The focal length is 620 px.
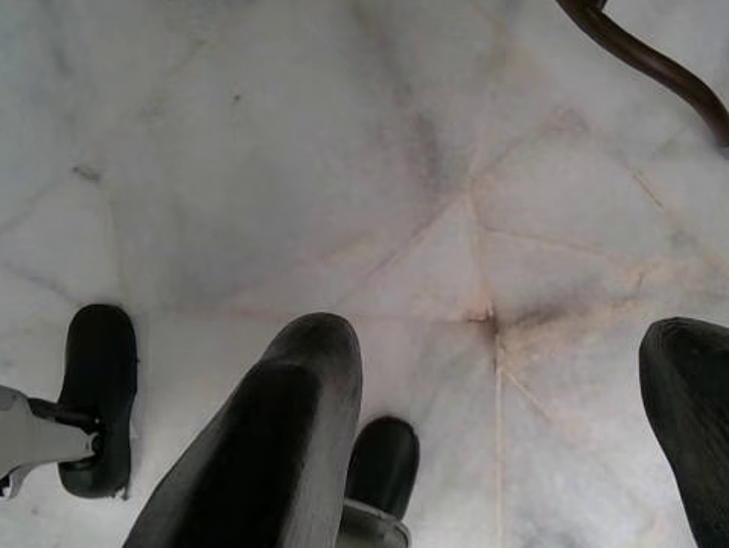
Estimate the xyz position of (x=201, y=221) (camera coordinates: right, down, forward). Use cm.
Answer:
(-17.5, -5.6, 68.2)

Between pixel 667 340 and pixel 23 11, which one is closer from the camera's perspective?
pixel 667 340

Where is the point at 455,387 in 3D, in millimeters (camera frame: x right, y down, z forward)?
(96, 119, 629)

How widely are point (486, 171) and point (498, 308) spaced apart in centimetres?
14.8

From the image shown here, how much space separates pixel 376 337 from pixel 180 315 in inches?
8.40

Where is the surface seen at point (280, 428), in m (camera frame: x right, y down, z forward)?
(-0.009, 0.017, 0.066)

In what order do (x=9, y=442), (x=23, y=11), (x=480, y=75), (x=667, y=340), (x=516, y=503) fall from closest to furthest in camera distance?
(x=667, y=340)
(x=9, y=442)
(x=516, y=503)
(x=480, y=75)
(x=23, y=11)

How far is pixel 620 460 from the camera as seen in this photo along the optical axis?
23.73 inches

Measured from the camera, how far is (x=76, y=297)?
2.249 ft

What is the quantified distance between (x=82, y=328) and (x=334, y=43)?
1.339 ft

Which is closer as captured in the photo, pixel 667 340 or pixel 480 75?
pixel 667 340

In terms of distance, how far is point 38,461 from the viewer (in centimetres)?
49.5

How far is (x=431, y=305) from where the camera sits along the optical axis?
64.2 cm

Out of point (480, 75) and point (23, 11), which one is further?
point (23, 11)

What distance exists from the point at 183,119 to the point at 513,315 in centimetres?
42.0

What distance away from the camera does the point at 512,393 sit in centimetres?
62.2

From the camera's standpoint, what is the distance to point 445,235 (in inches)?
25.60

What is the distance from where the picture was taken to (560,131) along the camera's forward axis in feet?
2.134

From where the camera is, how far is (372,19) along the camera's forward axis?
0.688 meters

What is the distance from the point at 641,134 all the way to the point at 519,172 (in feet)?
0.453

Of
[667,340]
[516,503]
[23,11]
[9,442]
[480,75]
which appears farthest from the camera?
[23,11]

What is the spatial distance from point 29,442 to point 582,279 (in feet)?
1.710

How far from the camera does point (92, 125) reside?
0.706 m
